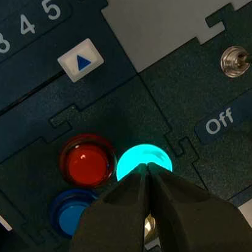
- Which is nearer to the camera, would you say: the spot at pixel (173,80) or the slider at pixel (79,60)?
- The slider at pixel (79,60)
- Give me the depth of the lit green button at pixel (143,158).
- Approximately 15 cm
- How far away does the red button at pixel (85,162) sit from the point where this was shot?
- Approximately 14 cm
- Let me know the depth of the spot at pixel (234,161).
- Approximately 16 cm
- Range to the spot at pixel (163,65)?
- Approximately 14 cm
- How far is the spot at pixel (230,111) from me, looking through this camera?
- Approximately 15 cm
